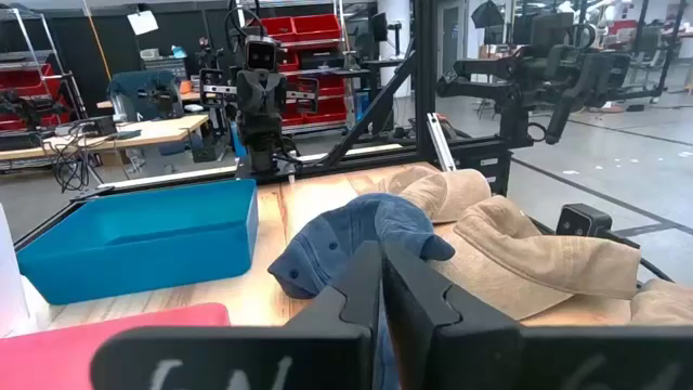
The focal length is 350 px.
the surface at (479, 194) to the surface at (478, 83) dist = 1.3 ft
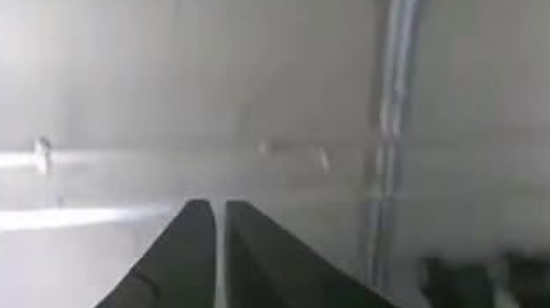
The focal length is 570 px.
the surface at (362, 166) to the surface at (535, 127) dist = 2.0 ft
